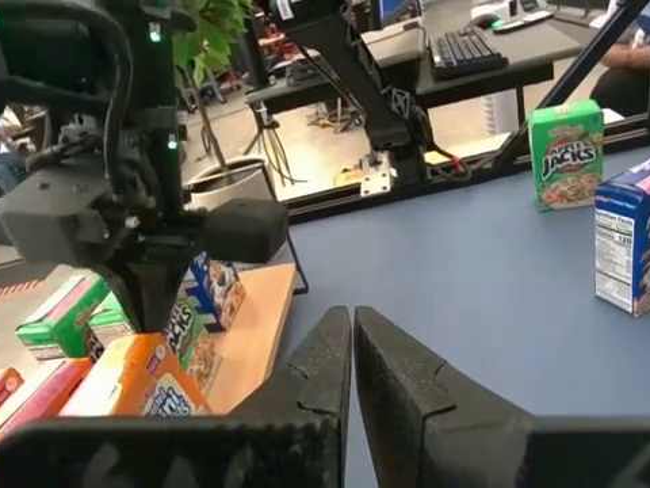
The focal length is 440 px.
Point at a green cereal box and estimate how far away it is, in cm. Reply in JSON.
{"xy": [568, 126], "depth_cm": 49.9}
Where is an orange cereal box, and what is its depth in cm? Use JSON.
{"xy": [137, 384], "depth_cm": 26.5}
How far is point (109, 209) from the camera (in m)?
0.214
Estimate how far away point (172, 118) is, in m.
0.250
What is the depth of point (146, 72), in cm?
23.6
